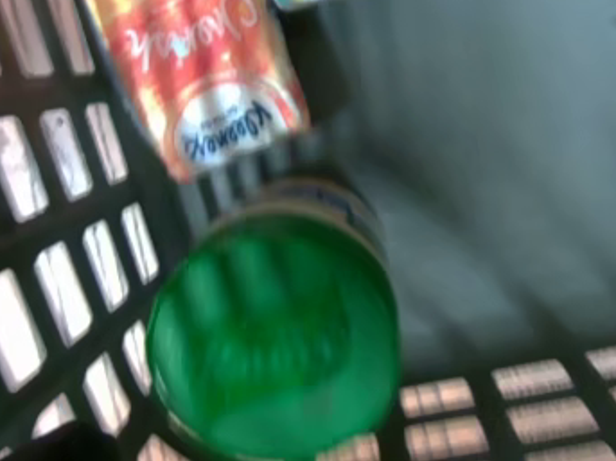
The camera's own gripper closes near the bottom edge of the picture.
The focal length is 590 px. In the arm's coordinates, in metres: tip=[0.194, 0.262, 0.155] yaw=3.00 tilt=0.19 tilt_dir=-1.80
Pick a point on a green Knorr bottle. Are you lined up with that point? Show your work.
Green Knorr bottle: pixel (275, 339)
Going straight down, the gripper lands at: (356, 329)
Offset right in the image ≈ -0.021 m
Offset up in the image ≈ -0.002 m
Image right, in the arm's axes = (cos(yaw), sin(yaw)) = (cos(3.00), sin(3.00)) = (-0.990, 0.141)
Image up, in the arm's axes = (-sin(yaw), cos(yaw)) = (-0.141, -0.990)
Move = offset right · image right + offset up · image up = -0.021 · (-0.990, 0.141) + (-0.002) · (-0.141, -0.990) = (0.021, -0.001) m
Target = tip + move = (0.194, 0.262) + (0.021, -0.001) = (0.215, 0.261) m
Distance to move = √(0.021² + (-0.001)²) = 0.021 m
Lined up (within 0.02 m)? 0.021 ≥ 0.02, so no
